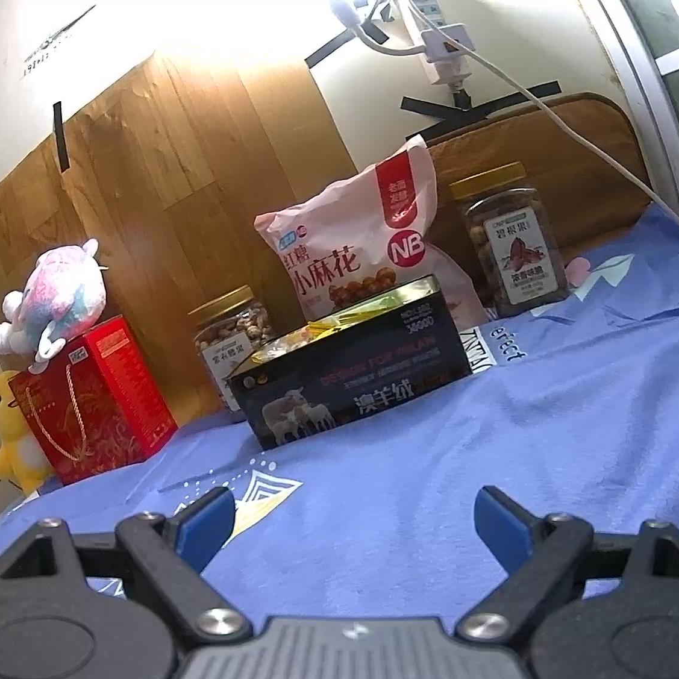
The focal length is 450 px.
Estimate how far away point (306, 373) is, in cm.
37.6
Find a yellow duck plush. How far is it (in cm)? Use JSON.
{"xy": [9, 434], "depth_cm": 56.9}
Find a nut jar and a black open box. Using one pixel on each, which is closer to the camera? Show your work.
Nut jar: pixel (229, 338), depth: about 53.0 cm
Black open box: pixel (353, 380), depth: about 37.3 cm
Compare the depths: 37.3 < 53.0
Closer to the camera: black open box
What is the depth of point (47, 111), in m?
0.504
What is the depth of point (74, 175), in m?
0.547
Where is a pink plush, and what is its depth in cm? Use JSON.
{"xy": [55, 296], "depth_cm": 48.5}
